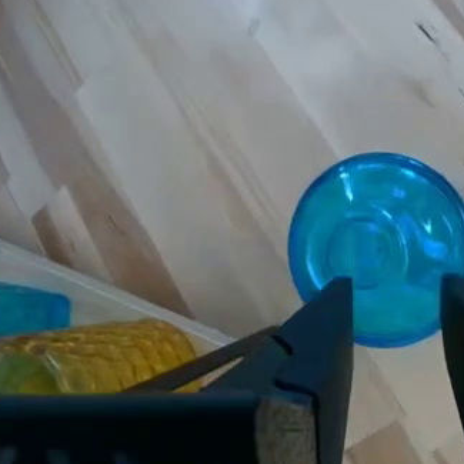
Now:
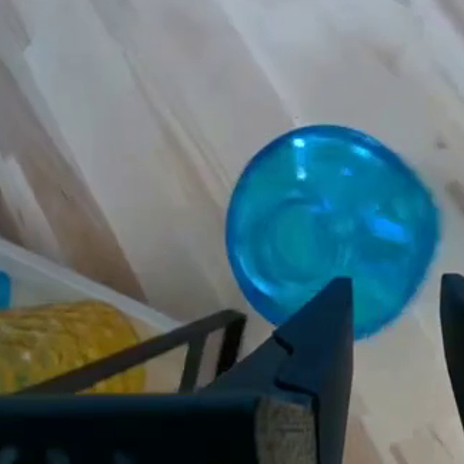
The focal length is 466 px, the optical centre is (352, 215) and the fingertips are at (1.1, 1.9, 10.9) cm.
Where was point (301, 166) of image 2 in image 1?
[356, 189]
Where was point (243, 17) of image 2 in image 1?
[284, 58]
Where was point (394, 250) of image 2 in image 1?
[445, 261]
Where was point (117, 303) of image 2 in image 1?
[174, 321]
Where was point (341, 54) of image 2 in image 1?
[374, 88]
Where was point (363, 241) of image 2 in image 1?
[415, 256]
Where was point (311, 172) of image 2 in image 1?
[366, 194]
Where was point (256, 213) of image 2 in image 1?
[322, 230]
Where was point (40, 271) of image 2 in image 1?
[99, 294]
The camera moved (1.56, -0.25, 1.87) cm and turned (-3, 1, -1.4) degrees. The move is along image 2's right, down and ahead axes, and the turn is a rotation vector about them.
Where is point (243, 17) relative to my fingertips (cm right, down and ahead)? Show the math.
Same point in image 1: (284, 58)
Lens distortion: small
Corrected for the turn = (284, 58) rotated by (3, -1, 1.4) degrees = (279, 28)
Parallax in x = 279 - 243 = 36 px
Pixels from centre = 279 - 352 = -73 px
Depth = (focal length × move right - pixels from centre × move ahead) / parallax = (466 × 1.56 - (-73) × 1.87) / 36 = (726.96 - (-136.51)) / 36 = 863.47 / 36 = 24.0 cm
Right of the camera = (x - centre x) × depth / focal length = (243 - 352) × 24.0 / 466 = -5.6 cm
Down from the camera = (y - centre y) × depth / focal length = (17 - 215) × 24.0 / 466 = -10.2 cm
Offset = (right, down, depth) - fingertips = (-5.6, -10.2, 24.0) - (1.1, 1.9, 10.9) = (-6.7, -12.1, 13.1) cm
Between the fingers? no
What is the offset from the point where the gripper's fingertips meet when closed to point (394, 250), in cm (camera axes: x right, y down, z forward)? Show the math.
Same point in image 1: (445, 261)
Lens distortion: small
Corrected for the turn = (445, 261) rotated by (3, -1, 1.4) degrees = (435, 238)
Parallax in x = 435 - 394 = 41 px
Pixels from centre = 435 - 352 = 83 px
Depth = (focal length × move right - pixels from centre × move ahead) / parallax = (466 × 1.56 - 83 × 1.87) / 41 = (726.96 - 155.21) / 41 = 571.75 / 41 = 13.9 cm
Right of the camera = (x - centre x) × depth / focal length = (394 - 352) × 13.9 / 466 = 1.3 cm
Down from the camera = (y - centre y) × depth / focal length = (250 - 215) × 13.9 / 466 = 1.0 cm
Offset = (right, down, depth) - fingertips = (1.3, 1.0, 13.9) - (1.1, 1.9, 10.9) = (0.2, -0.9, 3.0) cm
Between the fingers? no
